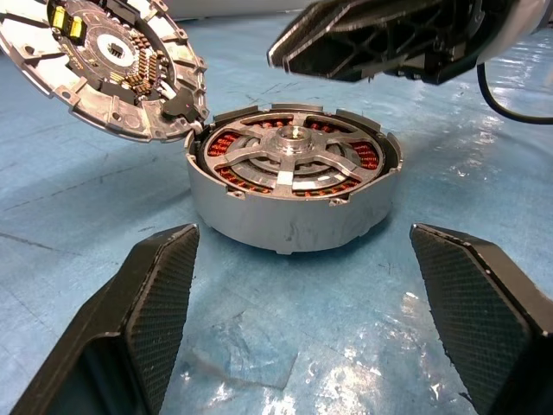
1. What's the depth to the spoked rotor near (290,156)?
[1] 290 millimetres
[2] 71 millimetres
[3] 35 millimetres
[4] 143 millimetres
4
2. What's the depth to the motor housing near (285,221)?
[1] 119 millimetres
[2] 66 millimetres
1
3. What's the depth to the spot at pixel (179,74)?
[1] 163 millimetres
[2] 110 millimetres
1
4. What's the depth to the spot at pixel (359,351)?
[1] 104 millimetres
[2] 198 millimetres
1
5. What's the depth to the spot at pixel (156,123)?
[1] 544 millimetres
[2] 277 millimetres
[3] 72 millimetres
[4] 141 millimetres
4
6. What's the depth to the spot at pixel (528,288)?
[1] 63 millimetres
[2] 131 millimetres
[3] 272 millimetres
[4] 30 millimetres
1
